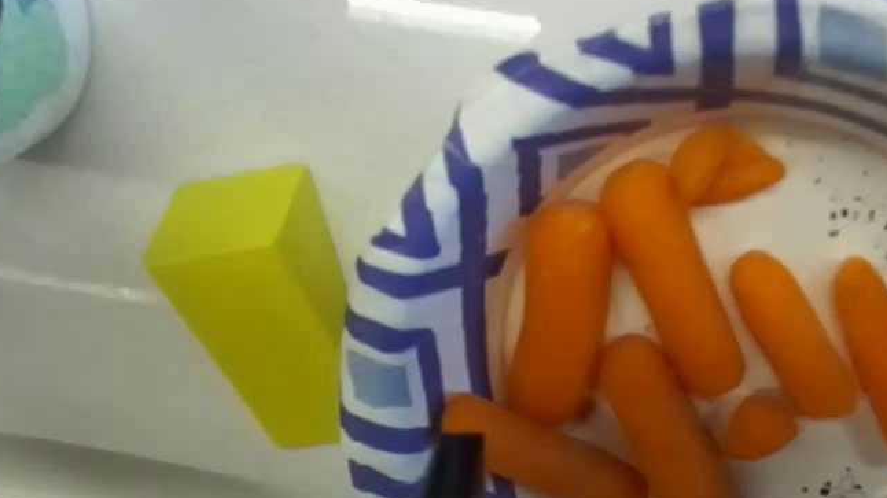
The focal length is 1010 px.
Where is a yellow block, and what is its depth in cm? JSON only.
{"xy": [238, 258], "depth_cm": 19.1}
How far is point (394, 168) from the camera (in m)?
0.206
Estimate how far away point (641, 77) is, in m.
0.160
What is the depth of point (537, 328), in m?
0.201
